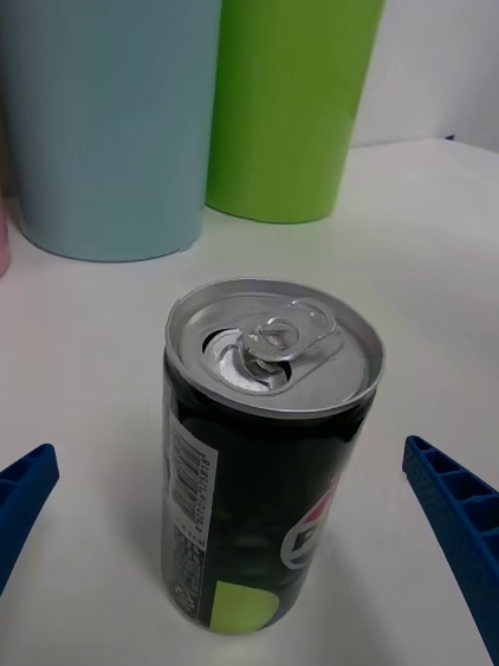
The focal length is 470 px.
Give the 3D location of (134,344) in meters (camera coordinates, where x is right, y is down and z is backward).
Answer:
(-0.067, 0.007, -0.266)

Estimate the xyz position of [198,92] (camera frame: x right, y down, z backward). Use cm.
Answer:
(-3.5, -16.2, -30.7)

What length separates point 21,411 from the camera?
0.22m

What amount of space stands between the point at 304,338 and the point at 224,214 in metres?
0.34

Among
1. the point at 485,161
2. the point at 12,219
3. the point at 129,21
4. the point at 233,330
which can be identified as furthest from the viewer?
the point at 485,161

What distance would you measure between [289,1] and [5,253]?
0.27m

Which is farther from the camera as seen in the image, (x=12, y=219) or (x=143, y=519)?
(x=12, y=219)

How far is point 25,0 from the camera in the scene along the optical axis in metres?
0.24

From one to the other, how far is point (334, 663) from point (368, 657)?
0.038 feet

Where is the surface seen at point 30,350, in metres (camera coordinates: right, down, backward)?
(-0.121, 0.010, -0.252)

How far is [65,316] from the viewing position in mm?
281

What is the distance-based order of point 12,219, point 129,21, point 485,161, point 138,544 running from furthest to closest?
point 485,161
point 12,219
point 129,21
point 138,544

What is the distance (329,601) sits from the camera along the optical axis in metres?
0.16

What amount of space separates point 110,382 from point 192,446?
0.476 feet

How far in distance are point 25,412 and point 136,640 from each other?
116mm

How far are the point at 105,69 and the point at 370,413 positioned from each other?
24.4cm

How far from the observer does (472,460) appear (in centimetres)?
22.1

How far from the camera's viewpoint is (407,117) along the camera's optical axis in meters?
0.73

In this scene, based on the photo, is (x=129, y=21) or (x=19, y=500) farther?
(x=129, y=21)

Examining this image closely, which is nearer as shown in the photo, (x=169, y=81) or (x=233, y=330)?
(x=233, y=330)

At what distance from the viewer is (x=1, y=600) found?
14.9 centimetres

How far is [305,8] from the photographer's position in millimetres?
329

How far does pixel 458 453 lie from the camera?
22.4cm
